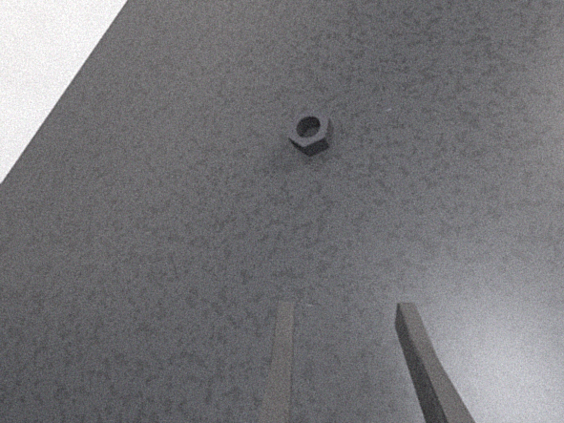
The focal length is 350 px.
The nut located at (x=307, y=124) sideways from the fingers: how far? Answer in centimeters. 1.1 cm to the left.
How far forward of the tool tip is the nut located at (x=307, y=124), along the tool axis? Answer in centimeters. 26.5 cm.
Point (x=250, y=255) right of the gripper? No.
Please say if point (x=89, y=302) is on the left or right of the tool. Left.
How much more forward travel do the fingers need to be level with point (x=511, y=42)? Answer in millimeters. 269 mm.
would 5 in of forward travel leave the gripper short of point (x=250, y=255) Yes.
